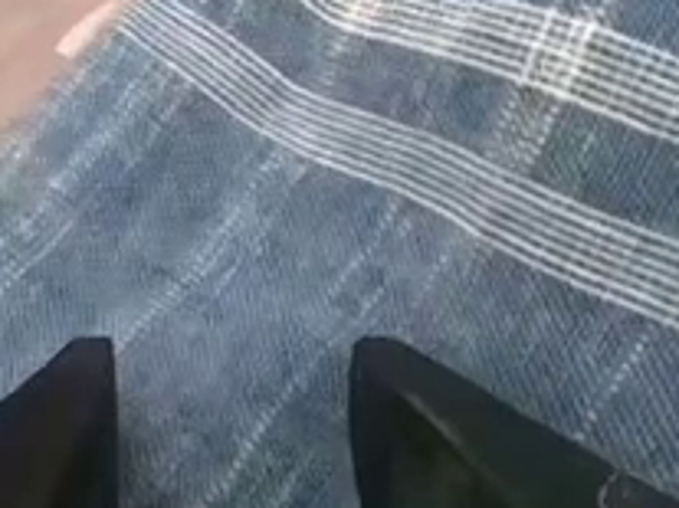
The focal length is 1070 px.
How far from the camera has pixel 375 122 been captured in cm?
15.1

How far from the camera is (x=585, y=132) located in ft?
0.47

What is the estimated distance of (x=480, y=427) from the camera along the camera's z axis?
0.09 meters

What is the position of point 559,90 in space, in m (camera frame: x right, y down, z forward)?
(0.028, -0.022, 0.146)

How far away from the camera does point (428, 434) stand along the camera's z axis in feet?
0.28

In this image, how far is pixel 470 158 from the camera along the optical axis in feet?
0.47

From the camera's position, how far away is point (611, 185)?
0.14 metres

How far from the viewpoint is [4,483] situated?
0.231 ft

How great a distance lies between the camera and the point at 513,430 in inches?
3.41

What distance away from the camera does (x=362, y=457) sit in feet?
0.33
